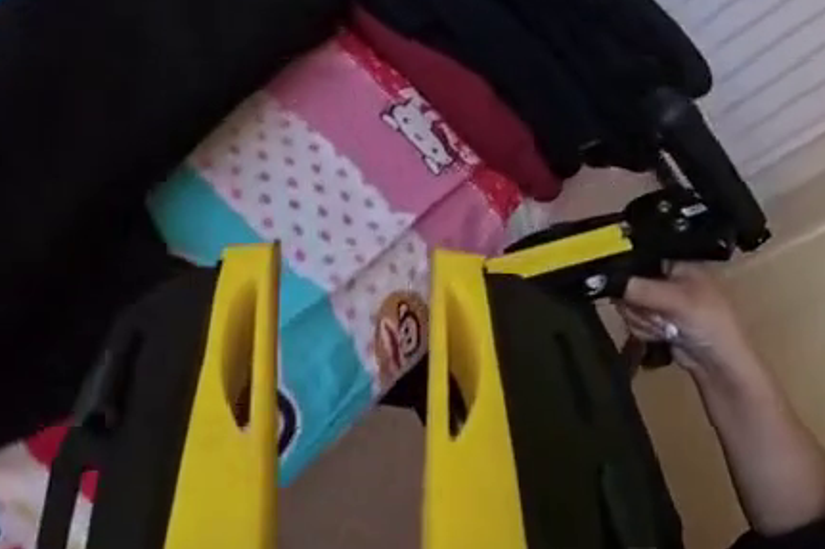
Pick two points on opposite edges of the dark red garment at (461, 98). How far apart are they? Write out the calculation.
True span ≈ 25.6 cm
Edge pixels: (397, 33), (555, 194)
Apparent span = √((555 - 397)² + (194 - 33)²) = 226 px
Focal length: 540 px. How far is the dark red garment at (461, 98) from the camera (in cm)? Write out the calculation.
Depth = focal length · true span / apparent span = 540 · 25.6 / 226 = 61.2 cm
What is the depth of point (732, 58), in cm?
208.2
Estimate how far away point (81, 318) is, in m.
0.289
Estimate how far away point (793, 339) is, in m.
1.153
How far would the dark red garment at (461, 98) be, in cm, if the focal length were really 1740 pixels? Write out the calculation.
Depth = focal length · true span / apparent span = 1740 · 25.6 / 226 = 197.1 cm
